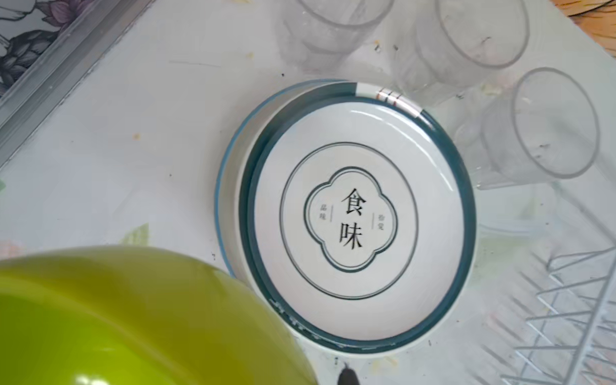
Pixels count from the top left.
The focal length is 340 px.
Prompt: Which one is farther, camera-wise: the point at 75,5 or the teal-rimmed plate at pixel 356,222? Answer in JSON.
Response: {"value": "point at 75,5"}

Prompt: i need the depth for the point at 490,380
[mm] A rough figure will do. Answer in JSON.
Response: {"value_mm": 301}

